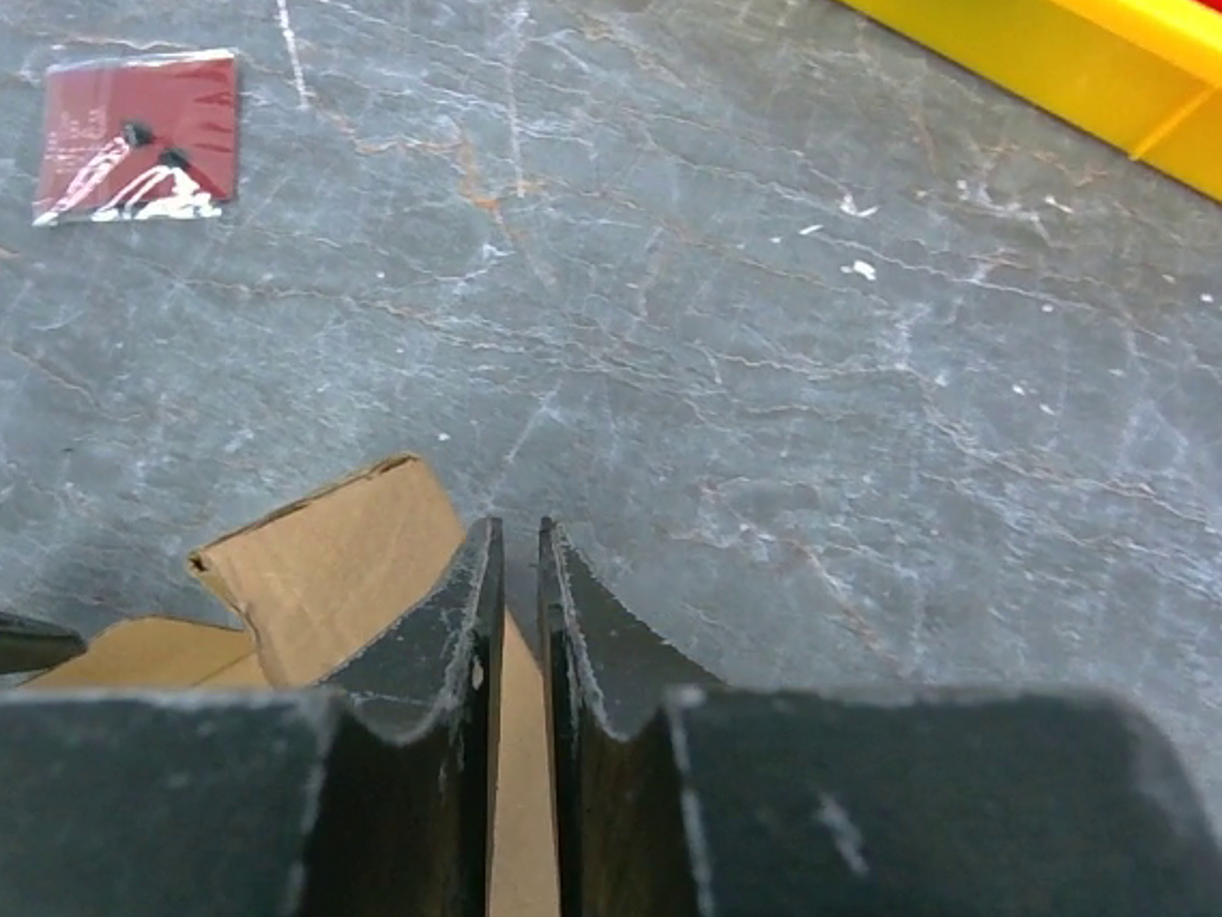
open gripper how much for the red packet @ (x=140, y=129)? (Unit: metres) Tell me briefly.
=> The red packet @ (x=140, y=129) is roughly 0.071 metres across.
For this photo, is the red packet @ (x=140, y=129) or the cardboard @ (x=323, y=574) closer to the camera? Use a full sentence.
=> In the depth comparison of the red packet @ (x=140, y=129) and the cardboard @ (x=323, y=574), the closer one is the cardboard.
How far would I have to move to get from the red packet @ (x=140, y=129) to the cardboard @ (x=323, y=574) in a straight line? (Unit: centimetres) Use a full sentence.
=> The actual distance between the red packet @ (x=140, y=129) and the cardboard @ (x=323, y=574) is close to 22.3 centimetres.
